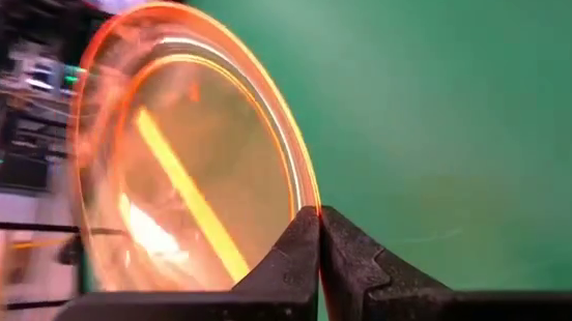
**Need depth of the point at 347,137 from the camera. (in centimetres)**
21.9 centimetres

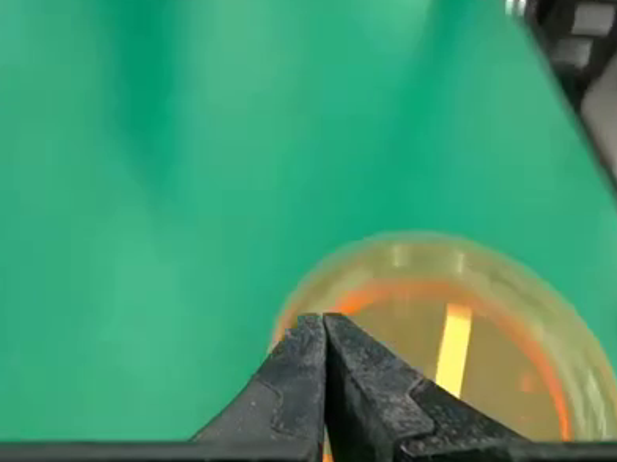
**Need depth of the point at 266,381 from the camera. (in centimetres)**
7.2 centimetres

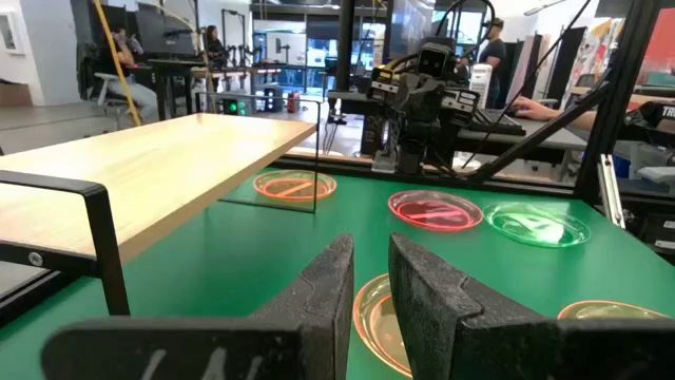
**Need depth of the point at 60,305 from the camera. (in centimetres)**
33.3 centimetres

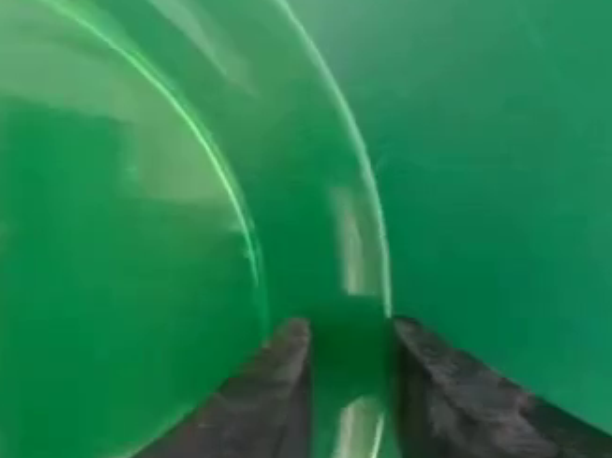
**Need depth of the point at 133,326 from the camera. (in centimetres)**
10.8 centimetres

